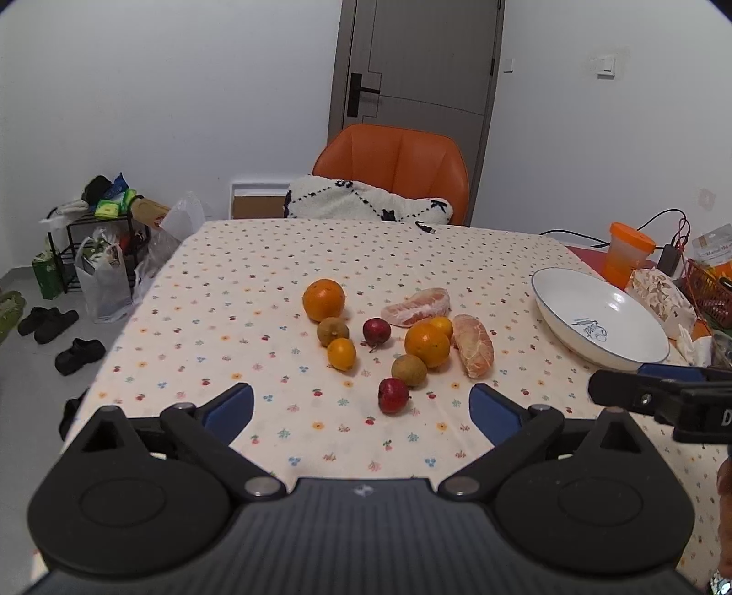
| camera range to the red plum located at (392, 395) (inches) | 9.1 |
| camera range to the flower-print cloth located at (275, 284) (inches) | 14.8 |
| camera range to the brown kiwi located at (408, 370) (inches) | 10.0 |
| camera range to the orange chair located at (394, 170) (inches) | 39.2 |
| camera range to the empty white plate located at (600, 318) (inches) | 14.8 |
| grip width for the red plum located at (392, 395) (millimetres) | 23 |
